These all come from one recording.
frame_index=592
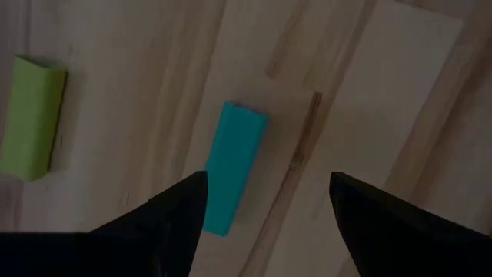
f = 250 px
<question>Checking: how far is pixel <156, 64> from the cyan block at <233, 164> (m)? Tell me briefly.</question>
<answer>Estimated: 0.072 metres.</answer>
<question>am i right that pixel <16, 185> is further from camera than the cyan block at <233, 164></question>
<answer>Yep</answer>
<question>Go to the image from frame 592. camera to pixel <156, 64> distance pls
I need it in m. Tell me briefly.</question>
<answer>About 0.141 metres.</answer>
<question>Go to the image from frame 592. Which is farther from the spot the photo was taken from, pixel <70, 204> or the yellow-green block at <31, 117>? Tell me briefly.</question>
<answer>Pixel <70, 204> is farther.</answer>
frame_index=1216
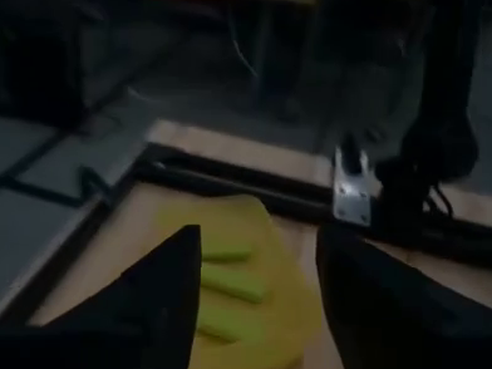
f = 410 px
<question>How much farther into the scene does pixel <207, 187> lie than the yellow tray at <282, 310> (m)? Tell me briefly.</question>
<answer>Roughly 0.168 metres farther from the camera.</answer>
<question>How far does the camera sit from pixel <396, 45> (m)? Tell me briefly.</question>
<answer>It's 3.116 metres away.</answer>
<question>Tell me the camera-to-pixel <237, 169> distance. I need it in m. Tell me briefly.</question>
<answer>0.616 metres, roughly.</answer>
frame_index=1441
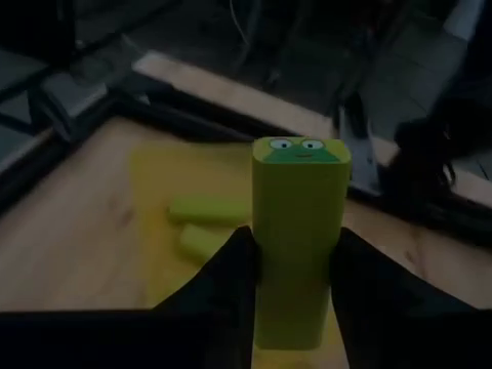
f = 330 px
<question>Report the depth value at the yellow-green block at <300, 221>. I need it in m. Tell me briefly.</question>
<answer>Around 0.089 metres.</answer>
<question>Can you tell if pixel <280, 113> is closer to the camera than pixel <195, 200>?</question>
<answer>Nope</answer>
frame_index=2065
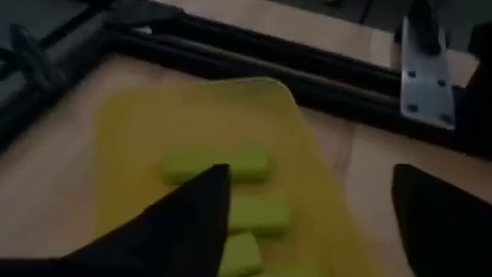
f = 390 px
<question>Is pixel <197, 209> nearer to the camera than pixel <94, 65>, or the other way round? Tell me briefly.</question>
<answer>Should be pixel <197, 209>.</answer>
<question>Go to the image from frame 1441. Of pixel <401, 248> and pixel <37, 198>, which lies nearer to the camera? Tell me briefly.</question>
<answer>Pixel <37, 198> is the nearer one.</answer>
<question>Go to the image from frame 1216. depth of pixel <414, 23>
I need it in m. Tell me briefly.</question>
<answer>2.709 metres or so.</answer>
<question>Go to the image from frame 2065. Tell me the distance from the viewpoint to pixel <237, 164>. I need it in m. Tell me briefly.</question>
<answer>Roughly 0.275 metres.</answer>
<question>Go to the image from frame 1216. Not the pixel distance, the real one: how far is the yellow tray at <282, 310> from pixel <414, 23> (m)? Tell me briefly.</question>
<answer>approx 2.804 metres</answer>
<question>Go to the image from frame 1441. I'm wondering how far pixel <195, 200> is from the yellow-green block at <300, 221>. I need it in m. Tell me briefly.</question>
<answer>They're about 0.227 metres apart.</answer>
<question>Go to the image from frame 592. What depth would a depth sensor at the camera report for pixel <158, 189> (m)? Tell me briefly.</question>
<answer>I'd estimate 0.159 metres.</answer>
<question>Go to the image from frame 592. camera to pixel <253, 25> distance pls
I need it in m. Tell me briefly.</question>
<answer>It's about 0.129 metres away.</answer>
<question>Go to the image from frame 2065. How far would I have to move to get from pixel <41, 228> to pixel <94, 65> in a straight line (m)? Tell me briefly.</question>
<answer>Somewhere around 0.168 metres.</answer>
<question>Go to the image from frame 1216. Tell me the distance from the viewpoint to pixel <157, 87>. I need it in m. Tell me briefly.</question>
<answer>Close to 2.820 metres.</answer>
